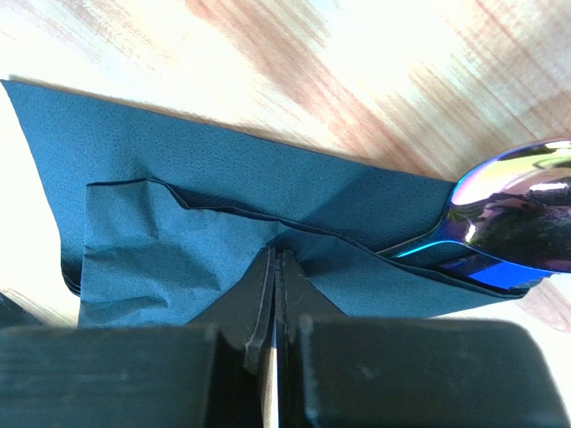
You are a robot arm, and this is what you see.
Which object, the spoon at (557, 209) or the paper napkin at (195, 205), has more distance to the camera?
the paper napkin
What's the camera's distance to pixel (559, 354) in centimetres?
13.9cm
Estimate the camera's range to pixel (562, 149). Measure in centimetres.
9.3cm
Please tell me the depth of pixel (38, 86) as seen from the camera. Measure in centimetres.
13.9cm
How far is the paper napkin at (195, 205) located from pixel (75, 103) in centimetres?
5.8cm
